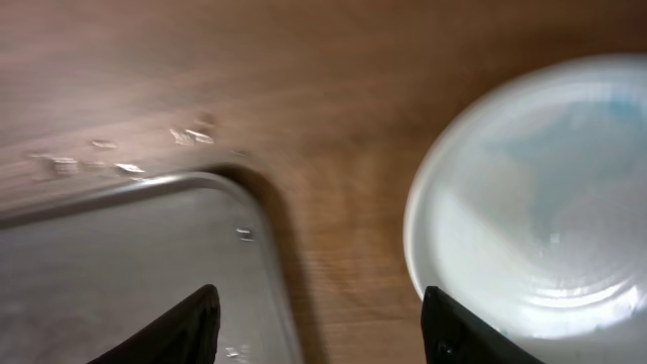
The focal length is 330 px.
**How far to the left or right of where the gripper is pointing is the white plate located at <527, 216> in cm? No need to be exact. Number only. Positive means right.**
+13

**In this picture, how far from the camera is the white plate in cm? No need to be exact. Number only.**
21

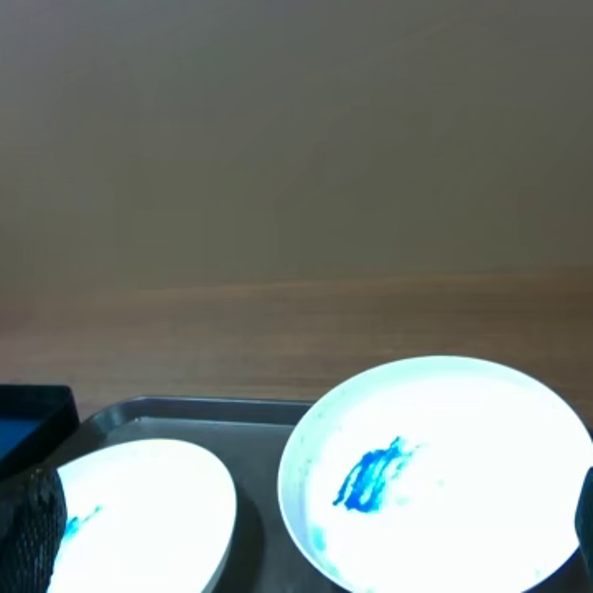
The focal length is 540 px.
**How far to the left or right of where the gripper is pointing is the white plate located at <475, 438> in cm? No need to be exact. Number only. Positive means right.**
+10

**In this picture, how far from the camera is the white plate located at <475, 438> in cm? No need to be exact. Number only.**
35

